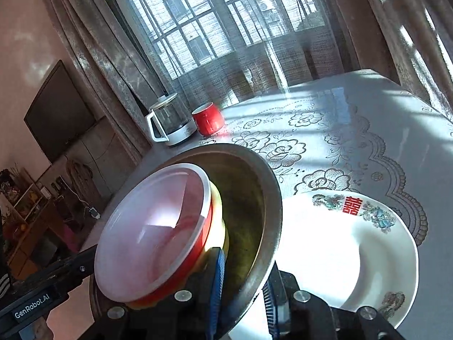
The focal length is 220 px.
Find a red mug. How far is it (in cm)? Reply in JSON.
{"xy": [207, 117], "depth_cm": 65.6}
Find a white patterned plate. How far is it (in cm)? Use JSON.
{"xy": [348, 250], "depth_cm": 20.9}
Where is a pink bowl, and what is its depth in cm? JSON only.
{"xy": [147, 237], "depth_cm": 17.5}
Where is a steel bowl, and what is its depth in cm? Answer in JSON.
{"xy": [247, 185], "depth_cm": 14.5}
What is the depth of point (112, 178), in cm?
166.6
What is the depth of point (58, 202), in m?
1.839
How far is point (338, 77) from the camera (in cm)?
67.8
